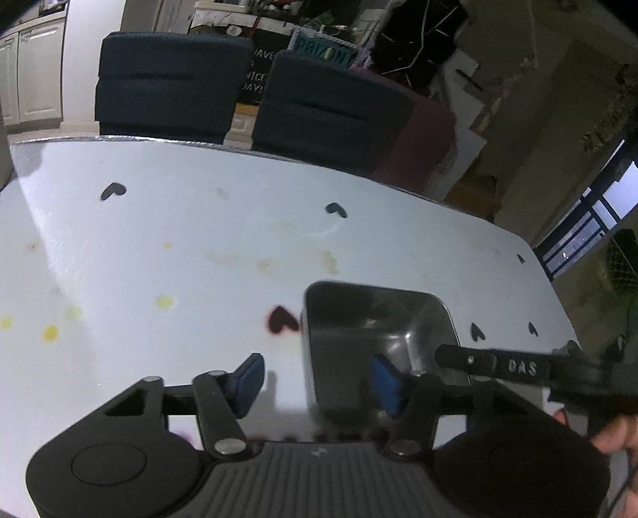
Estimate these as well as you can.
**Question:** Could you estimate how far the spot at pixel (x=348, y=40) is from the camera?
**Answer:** Approx. 4.1 feet

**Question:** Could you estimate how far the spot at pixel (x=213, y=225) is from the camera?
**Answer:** Approx. 0.9 feet

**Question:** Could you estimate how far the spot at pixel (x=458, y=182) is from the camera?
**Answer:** Approx. 7.1 feet

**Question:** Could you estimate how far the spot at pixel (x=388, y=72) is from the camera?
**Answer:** Approx. 4.4 feet

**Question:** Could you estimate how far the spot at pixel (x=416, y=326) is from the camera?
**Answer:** Approx. 0.8 feet

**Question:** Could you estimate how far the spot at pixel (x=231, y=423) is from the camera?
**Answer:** Approx. 0.2 feet

